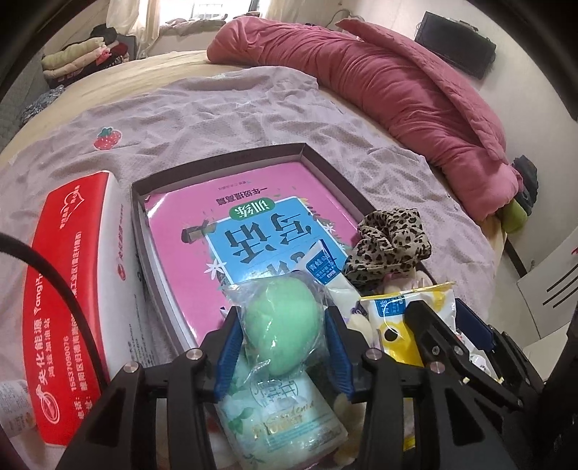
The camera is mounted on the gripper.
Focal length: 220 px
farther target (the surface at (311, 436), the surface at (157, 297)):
the surface at (157, 297)
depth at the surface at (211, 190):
0.224 m
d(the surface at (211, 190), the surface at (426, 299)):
0.224 m
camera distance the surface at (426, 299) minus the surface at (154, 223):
-0.056 m
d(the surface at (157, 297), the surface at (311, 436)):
0.129 m
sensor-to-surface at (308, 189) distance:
0.261 m
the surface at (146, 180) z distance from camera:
0.182 m
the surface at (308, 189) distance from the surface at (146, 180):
0.185 m
